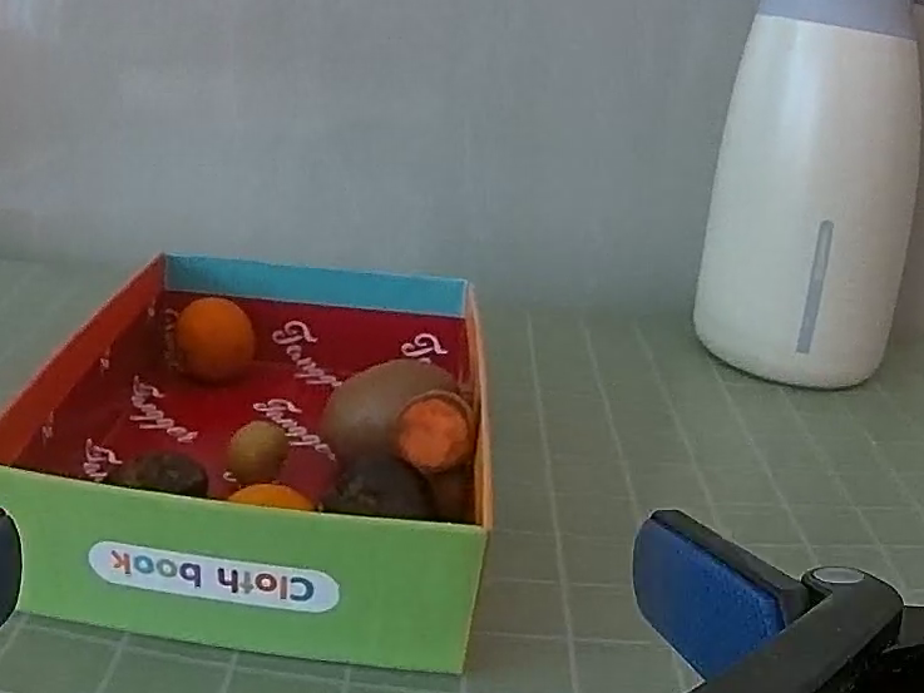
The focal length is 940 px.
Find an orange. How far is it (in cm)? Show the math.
Position in the image: (216, 338)
Endpoints: (215, 297), (215, 382)
Apparent size = 382 - 297 = 85 px
Actual size ≈ 4.2 cm
Distance = focal length · actual size / apparent size = 940 · 4.2 / 85 = 46.4 cm
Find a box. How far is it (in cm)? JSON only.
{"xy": [341, 588], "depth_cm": 26.9}
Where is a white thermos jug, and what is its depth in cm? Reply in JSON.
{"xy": [815, 181], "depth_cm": 46.3}
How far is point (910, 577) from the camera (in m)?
0.321
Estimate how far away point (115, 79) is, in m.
0.641
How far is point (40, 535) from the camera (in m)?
0.276
